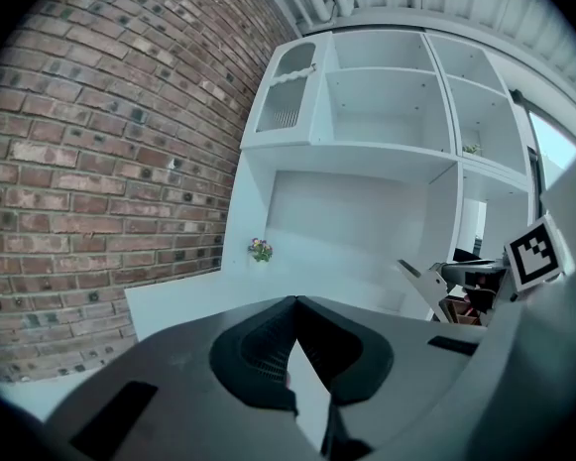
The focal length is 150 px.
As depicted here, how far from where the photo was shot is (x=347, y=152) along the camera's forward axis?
1.259 ft

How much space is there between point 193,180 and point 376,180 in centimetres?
76.7

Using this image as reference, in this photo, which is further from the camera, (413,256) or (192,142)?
(413,256)

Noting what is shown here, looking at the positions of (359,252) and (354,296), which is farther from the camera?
(359,252)

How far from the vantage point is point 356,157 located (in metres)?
0.40

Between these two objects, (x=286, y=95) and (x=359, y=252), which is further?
(x=359, y=252)

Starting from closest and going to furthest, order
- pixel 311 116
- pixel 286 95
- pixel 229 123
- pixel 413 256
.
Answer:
1. pixel 311 116
2. pixel 286 95
3. pixel 413 256
4. pixel 229 123

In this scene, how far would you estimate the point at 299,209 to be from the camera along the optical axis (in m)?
0.77

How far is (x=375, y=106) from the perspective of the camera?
1.503 ft

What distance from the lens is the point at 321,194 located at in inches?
28.06

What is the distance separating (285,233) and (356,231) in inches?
14.51

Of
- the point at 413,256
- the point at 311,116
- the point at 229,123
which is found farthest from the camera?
the point at 229,123

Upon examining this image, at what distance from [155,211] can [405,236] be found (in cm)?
96.5

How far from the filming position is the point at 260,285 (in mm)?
546

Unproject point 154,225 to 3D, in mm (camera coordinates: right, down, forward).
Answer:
(-465, -13, 425)

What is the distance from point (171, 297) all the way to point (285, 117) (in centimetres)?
65.9

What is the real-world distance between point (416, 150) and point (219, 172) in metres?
0.71

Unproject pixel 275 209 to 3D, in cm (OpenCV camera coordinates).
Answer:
(-7.4, -11.8, 84.4)

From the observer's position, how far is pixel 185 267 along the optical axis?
0.57 m

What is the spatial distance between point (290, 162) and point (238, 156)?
0.29m

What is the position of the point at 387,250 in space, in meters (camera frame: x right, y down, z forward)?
(0.427, 0.089, 0.575)

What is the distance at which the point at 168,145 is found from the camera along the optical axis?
0.39m

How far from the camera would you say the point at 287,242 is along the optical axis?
0.81 m
